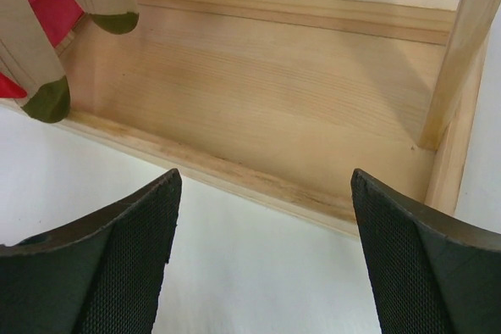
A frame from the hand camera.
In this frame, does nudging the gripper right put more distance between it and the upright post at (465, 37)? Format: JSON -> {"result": false}
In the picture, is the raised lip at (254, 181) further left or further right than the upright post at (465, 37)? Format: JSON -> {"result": "left"}
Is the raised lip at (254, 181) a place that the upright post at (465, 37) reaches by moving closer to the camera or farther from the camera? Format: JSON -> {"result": "farther"}
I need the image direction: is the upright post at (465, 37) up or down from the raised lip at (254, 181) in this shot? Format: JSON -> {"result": "up"}
